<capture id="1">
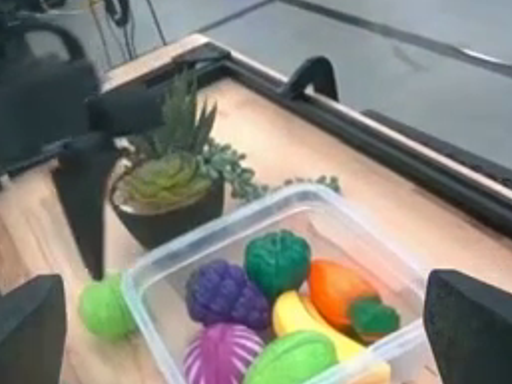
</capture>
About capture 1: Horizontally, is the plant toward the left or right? left
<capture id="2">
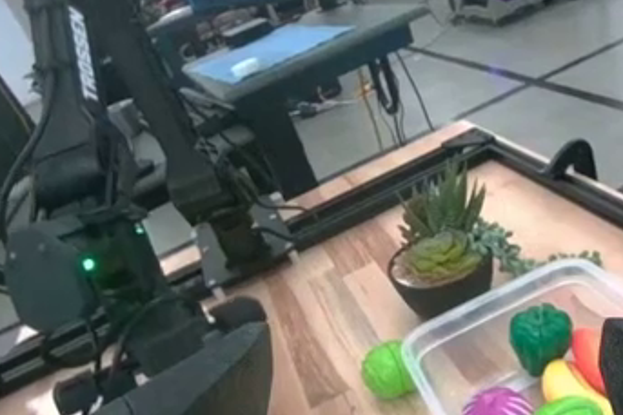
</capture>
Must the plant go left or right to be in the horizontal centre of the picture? left
